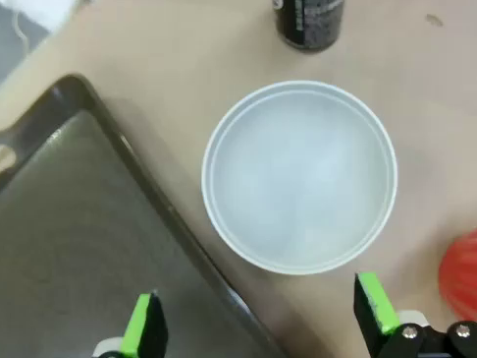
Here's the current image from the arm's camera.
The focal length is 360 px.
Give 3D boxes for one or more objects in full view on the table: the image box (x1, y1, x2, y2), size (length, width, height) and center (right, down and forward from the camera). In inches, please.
1. white bowl: [202, 81, 398, 274], [4.3, 4.3, 1.8], [1.5, 0.1, 8.6] in

